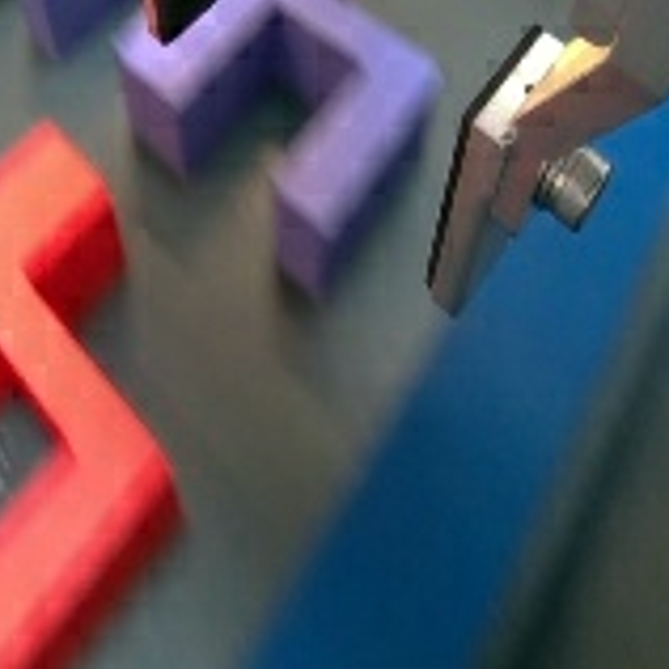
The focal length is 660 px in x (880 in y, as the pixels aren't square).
How far from the camera would you say the spot at column 319, row 552 is? Report lengths in inches. Just the number.
6
Estimate the camera's range to the spot at column 91, row 112. Report lengths in inches. Just the number.
10
Looking at this photo, would you say the spot at column 455, row 400 is nearer to the camera than the spot at column 209, row 438? True or false?
True
